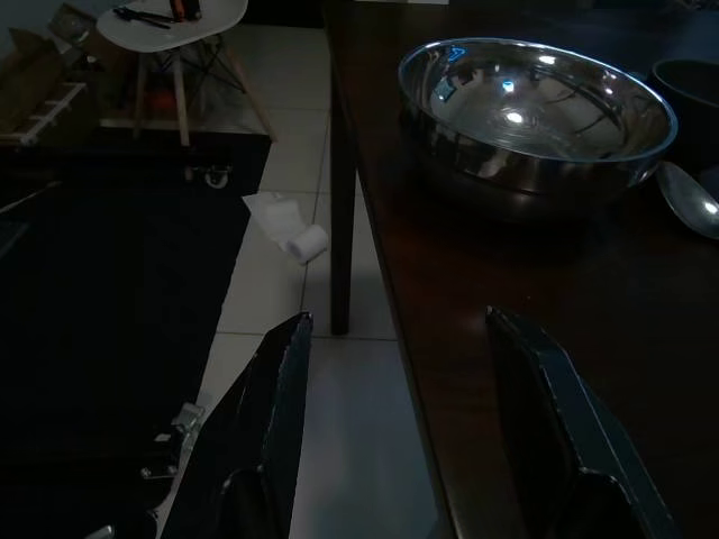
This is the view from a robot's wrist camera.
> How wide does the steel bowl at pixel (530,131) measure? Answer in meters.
0.156 m
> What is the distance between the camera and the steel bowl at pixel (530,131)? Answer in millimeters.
334 mm
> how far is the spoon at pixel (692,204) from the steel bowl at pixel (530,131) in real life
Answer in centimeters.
11.5 cm
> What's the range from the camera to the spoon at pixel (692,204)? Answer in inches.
12.1 in
